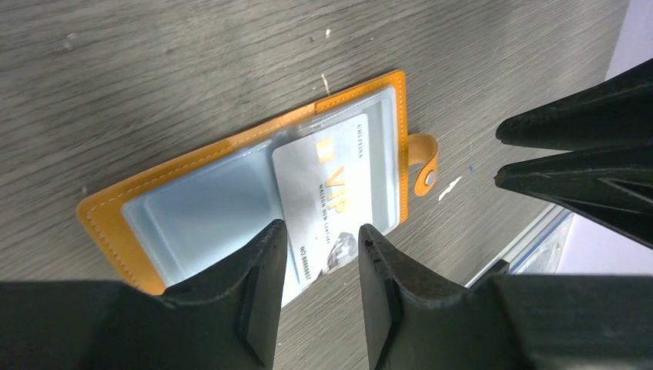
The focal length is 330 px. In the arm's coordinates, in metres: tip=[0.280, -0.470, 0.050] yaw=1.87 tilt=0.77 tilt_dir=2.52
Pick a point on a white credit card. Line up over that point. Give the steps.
White credit card: at (320, 162)
Going straight down, the gripper lands at: (300, 212)
Offset right in the image ≈ 0.011 m
Offset up in the image ≈ 0.024 m
Image right, in the arm's axes = (cos(yaw), sin(yaw)) = (cos(1.87), sin(1.87)) = (-0.295, 0.956)
Image up, in the arm's axes = (-sin(yaw), cos(yaw)) = (-0.956, -0.295)
Move = offset right × image right + offset up × image up = 0.011 × (-0.295, 0.956) + 0.024 × (-0.956, -0.295) = (-0.026, 0.003) m
Goal = tip + move = (0.280, -0.470) + (-0.026, 0.003) = (0.254, -0.467) m
Length of the move = √((-0.026)² + 0.003²) = 0.026 m
Lined up already (within 0.02 m)? 0.026 ≥ 0.02, so no
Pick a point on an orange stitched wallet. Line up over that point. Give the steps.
Orange stitched wallet: at (132, 200)
Going straight down, the gripper lands at: (300, 212)
Offset right in the image ≈ -0.067 m
Offset up in the image ≈ 0.025 m
Image right, in the arm's axes = (cos(yaw), sin(yaw)) = (cos(1.87), sin(1.87)) = (-0.295, 0.956)
Image up, in the arm's axes = (-sin(yaw), cos(yaw)) = (-0.956, -0.295)
Move = offset right × image right + offset up × image up = -0.067 × (-0.295, 0.956) + 0.025 × (-0.956, -0.295) = (-0.004, -0.071) m
Goal = tip + move = (0.280, -0.470) + (-0.004, -0.071) = (0.276, -0.541) m
Length of the move = √((-0.004)² + (-0.071)²) = 0.071 m
Lined up already (within 0.02 m)? 0.071 ≥ 0.02, so no
